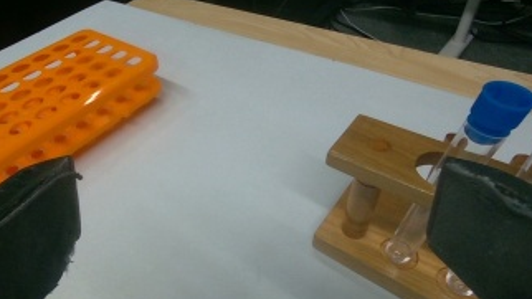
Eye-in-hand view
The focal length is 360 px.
The blue cap at [506, 101] is roughly 16 mm across.
Given the orange rack and the blue cap at [506, 101], the farther one from the lens is the orange rack.
